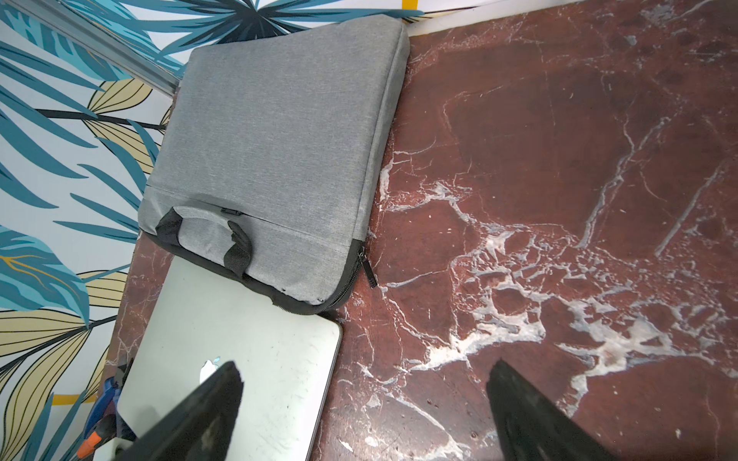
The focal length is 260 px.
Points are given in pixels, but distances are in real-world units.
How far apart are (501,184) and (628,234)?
0.09 metres

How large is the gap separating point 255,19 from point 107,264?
1.622 ft

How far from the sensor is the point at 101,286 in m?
0.49

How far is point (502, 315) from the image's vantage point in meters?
0.21

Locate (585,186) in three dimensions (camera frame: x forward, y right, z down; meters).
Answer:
(0.203, 0.175, -0.030)

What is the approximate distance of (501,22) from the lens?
9.98 inches

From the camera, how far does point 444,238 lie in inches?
9.50

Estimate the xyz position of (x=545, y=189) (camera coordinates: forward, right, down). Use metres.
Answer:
(0.215, 0.151, -0.029)

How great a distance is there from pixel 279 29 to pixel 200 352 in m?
0.42

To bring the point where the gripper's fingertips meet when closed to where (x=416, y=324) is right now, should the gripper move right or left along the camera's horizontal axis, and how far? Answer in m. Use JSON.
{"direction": "right", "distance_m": 0.049}

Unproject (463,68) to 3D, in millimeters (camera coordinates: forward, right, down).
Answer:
(261, 102, -150)

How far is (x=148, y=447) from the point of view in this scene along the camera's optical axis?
60mm

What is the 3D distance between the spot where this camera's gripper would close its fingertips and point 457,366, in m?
0.16

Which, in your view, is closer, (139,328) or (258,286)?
(258,286)

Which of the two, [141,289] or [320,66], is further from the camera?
[141,289]

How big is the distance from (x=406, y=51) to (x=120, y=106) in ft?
1.79

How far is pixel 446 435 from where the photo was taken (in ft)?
0.70

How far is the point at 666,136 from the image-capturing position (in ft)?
0.62

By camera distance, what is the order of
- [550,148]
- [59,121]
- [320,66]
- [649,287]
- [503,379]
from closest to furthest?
1. [503,379]
2. [649,287]
3. [550,148]
4. [320,66]
5. [59,121]

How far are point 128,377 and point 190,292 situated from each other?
169 millimetres

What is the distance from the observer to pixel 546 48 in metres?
0.23

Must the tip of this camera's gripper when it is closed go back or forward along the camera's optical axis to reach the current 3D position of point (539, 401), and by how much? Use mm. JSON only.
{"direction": "back", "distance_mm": 23}

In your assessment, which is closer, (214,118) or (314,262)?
(314,262)

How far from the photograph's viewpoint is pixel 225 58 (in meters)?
0.38

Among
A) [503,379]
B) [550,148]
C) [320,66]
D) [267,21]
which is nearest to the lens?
[503,379]

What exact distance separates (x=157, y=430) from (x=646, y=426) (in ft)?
0.88

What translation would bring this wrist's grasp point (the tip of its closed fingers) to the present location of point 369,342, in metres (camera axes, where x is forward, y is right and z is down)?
(0.160, 0.005, 0.055)
